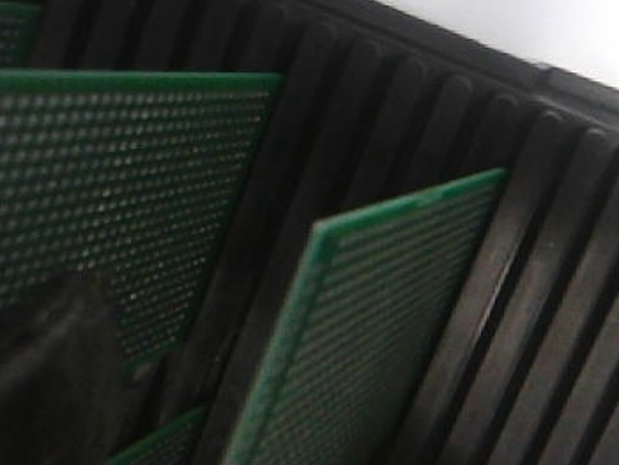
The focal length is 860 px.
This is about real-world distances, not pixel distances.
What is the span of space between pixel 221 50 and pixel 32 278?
6.0 centimetres

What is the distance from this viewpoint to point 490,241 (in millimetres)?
169

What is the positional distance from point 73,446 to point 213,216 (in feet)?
0.239

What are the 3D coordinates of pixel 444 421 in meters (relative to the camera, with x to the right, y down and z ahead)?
(0.028, 0.038, 0.182)

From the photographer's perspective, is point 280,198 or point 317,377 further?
point 280,198

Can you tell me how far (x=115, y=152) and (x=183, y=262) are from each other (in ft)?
0.127

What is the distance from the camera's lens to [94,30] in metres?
0.167

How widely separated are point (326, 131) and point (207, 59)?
0.027 m

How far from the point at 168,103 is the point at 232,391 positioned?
0.072m

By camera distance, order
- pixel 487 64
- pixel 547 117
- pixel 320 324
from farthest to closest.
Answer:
pixel 487 64, pixel 547 117, pixel 320 324

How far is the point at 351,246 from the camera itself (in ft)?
0.360

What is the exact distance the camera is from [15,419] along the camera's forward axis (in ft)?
0.286

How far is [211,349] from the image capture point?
18.4 cm

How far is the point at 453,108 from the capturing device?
0.163 metres

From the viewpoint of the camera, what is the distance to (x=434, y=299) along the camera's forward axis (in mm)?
163

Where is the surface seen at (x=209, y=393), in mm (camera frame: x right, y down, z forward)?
(-20, 33, 188)

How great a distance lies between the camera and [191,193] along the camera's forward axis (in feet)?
0.510

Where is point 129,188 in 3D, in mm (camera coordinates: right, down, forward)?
(-28, -7, 138)

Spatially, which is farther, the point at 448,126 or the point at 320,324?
the point at 448,126

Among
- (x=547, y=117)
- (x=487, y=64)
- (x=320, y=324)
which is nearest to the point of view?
(x=320, y=324)

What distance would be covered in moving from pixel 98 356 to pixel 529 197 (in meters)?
0.093

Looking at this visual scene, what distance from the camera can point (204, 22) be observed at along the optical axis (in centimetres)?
16.6

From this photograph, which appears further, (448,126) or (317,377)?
(448,126)
